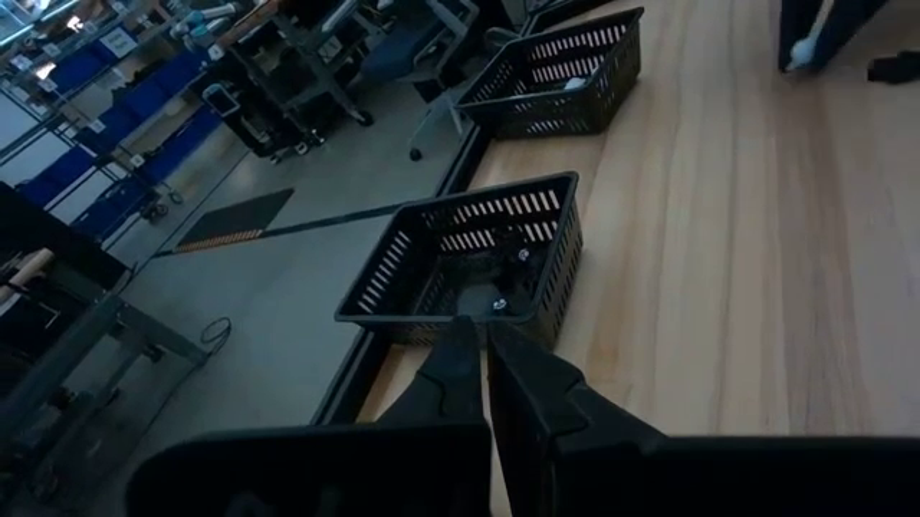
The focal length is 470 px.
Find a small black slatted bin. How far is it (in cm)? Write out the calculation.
Position in the image: (519, 102)
Endpoints: (461, 111), (640, 64)
Size in the image = √((640 − 461)² + (111 − 64)²) = 185 px
Physical size ≈ 16.7 cm
Depth = focal length × physical size ÷ size in the image = 470 × 16.7 ÷ 185 = 42.4 cm
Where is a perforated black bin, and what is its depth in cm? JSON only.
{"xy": [477, 252], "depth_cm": 36.3}
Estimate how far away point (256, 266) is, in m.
2.78
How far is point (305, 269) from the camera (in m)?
2.42
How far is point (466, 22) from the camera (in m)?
2.16
